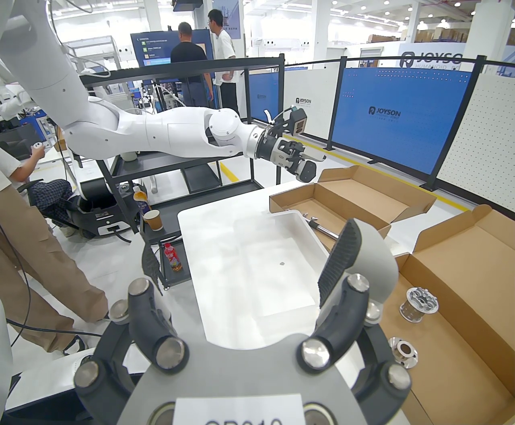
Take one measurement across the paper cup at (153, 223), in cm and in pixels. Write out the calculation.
Physical size ≈ 11.9 cm
Edges: (150, 210), (155, 231)
Apparent size = √((155 − 150)² + (231 − 210)²) = 22 px
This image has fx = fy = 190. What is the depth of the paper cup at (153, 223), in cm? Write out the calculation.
Depth = focal length × physical size ÷ apparent size = 190 × 11.9 ÷ 22 = 102.8 cm
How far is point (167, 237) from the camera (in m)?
1.081
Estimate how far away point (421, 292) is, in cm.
36.8
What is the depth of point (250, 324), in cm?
39.2
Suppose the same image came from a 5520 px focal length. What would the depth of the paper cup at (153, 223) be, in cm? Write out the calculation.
Depth = focal length × physical size ÷ apparent size = 5520 × 11.9 ÷ 22 = 2985.8 cm
